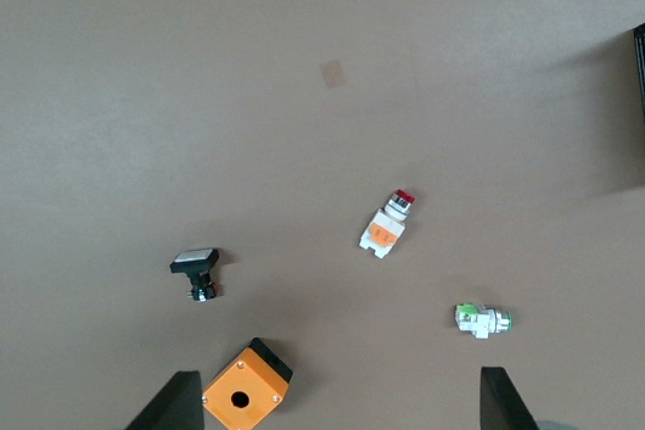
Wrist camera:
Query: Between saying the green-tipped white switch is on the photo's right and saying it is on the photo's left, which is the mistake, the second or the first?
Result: The second.
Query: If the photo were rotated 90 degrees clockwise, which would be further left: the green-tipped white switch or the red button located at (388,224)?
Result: The green-tipped white switch.
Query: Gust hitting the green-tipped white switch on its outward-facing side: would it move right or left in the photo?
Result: Left.
